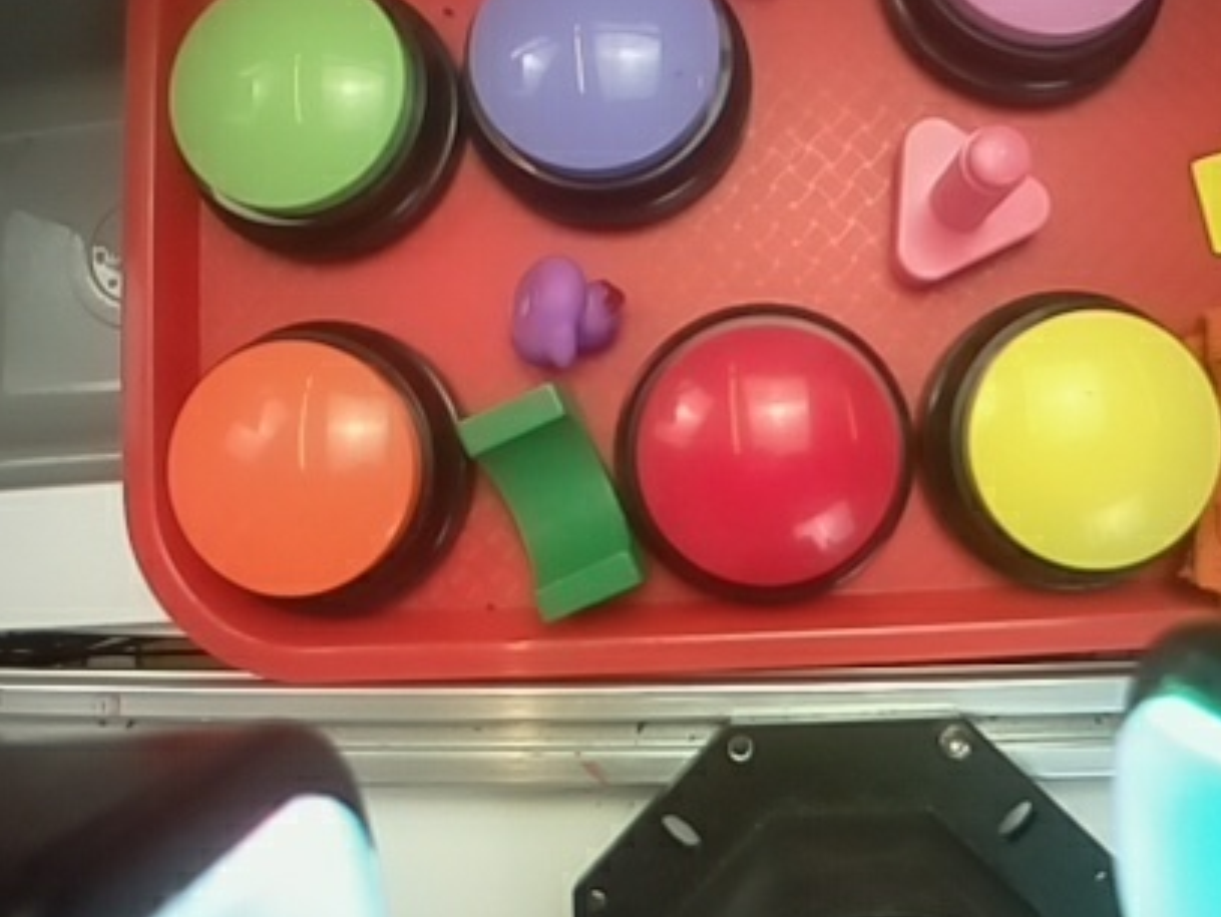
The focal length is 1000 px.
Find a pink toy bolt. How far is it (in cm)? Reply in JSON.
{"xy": [972, 202], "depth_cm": 26.6}
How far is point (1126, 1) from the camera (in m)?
0.273
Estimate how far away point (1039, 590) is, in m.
0.290
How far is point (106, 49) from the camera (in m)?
0.307
